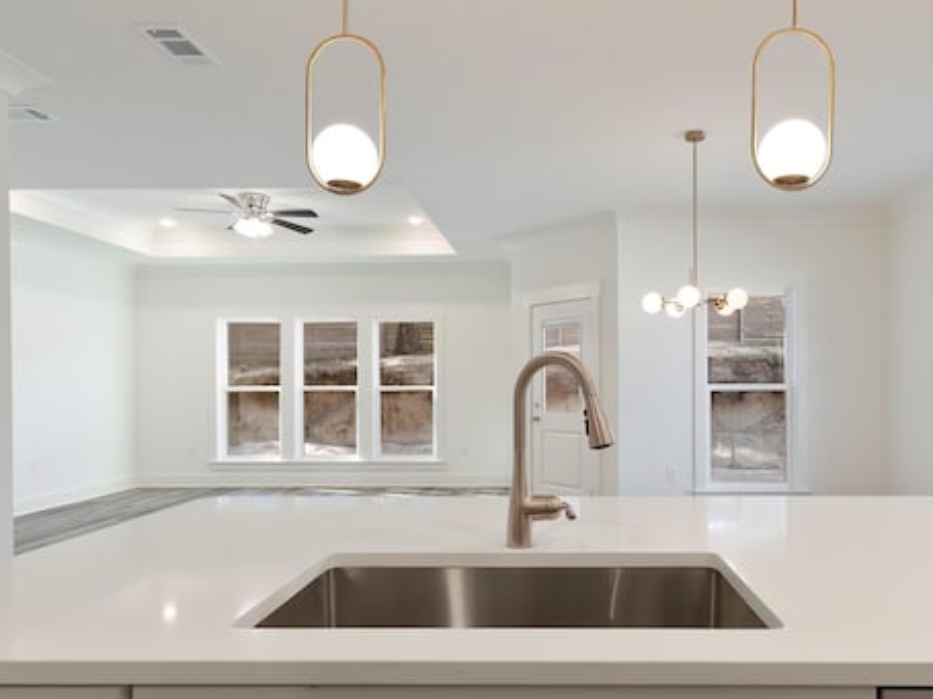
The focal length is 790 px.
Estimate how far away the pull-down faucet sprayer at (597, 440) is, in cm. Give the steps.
Opposite edges: (538, 354), (529, 547)
True size ~ 33.8 cm
Size in pixels = sqrt((538 - 529)**2 + (547 - 354)**2) = 193 px
Depth = focal length * true size / size in pixels = 790 * 33.8 / 193 = 138.4 cm
